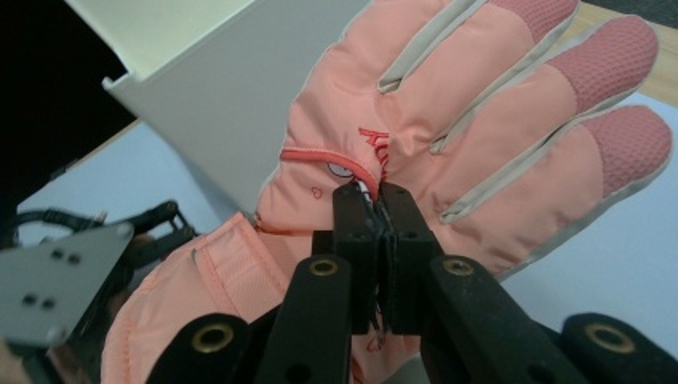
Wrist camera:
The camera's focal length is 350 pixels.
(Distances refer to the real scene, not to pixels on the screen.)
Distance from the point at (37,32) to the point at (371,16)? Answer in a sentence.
The Euclidean distance from the point at (371,16) to the point at (37,32) measures 61.6 cm.
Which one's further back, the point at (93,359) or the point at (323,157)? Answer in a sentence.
Looking at the point at (93,359) and the point at (323,157), the one further back is the point at (93,359).
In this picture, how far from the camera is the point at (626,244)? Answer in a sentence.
The estimated depth of the point at (626,244) from the camera is 21.3 cm.
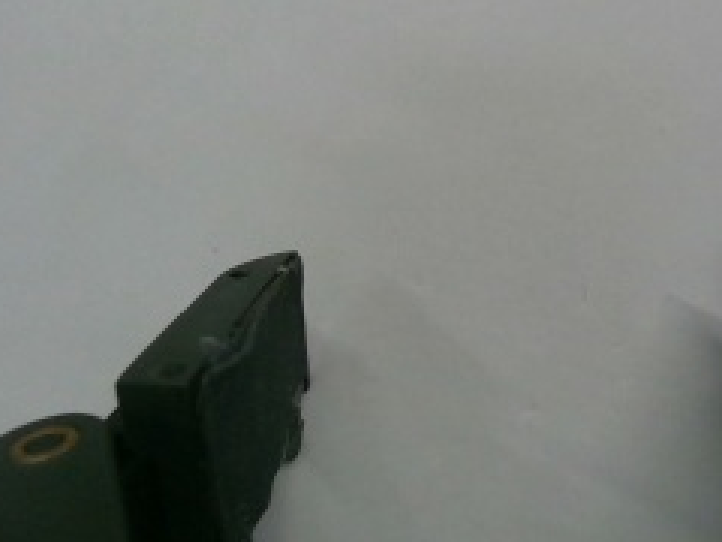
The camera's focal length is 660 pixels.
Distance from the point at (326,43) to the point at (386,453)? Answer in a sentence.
The Euclidean distance from the point at (386,453) to the point at (326,43) measures 9.8 cm.
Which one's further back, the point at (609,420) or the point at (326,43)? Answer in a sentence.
Looking at the point at (609,420) and the point at (326,43), the one further back is the point at (326,43).
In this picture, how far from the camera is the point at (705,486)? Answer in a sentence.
The estimated depth of the point at (705,486) from the camera is 10.2 cm.
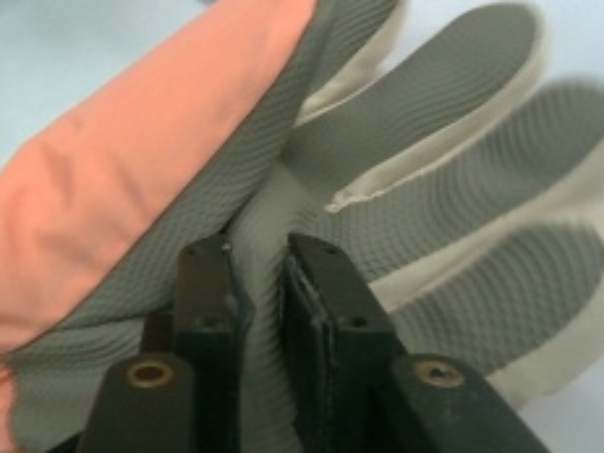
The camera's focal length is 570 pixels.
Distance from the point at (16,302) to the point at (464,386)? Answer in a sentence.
The Euclidean distance from the point at (464,386) to the point at (16,302) measures 9.6 cm.
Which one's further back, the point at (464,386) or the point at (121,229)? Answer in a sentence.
Looking at the point at (464,386) and the point at (121,229), the one further back is the point at (121,229).
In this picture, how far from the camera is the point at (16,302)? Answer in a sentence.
The estimated depth of the point at (16,302) from the camera is 11.8 cm.
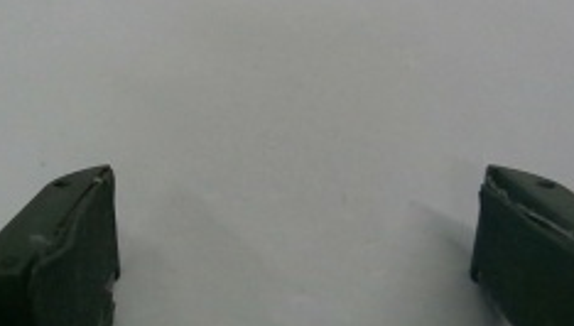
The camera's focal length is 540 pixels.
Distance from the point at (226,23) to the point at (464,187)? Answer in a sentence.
The Euclidean distance from the point at (464,187) to the point at (226,23) measures 7.8 cm.
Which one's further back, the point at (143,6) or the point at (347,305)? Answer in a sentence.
Looking at the point at (143,6) and the point at (347,305), the one further back is the point at (143,6).
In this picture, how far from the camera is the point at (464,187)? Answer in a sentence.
The estimated depth of the point at (464,187) from the camera is 13.3 cm.
